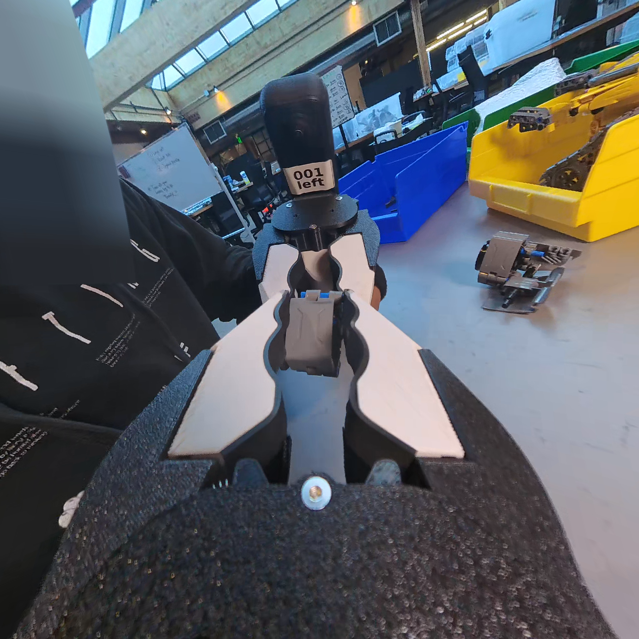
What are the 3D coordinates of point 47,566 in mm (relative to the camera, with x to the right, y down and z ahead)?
(-153, 139, 151)

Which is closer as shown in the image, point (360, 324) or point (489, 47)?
point (360, 324)

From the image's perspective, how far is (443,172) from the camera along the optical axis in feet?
1.568

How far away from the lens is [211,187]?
2.685 meters

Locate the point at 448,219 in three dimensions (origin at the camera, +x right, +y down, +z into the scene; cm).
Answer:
(21.2, -16.6, 44.3)

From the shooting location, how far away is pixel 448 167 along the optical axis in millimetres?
490

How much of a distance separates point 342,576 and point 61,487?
206 mm

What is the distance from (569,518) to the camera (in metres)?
0.123

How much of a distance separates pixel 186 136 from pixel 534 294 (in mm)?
3138

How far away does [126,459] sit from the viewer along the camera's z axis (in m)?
0.061

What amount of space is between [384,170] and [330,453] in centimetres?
66.5

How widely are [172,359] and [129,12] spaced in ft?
23.360

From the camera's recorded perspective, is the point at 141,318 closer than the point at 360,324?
No

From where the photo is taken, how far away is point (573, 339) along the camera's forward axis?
0.625 ft

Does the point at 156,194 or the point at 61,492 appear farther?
the point at 156,194

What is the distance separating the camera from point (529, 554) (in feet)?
0.154

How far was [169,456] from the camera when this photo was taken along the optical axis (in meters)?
0.062

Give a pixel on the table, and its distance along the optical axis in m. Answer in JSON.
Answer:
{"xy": [518, 397], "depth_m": 0.174}
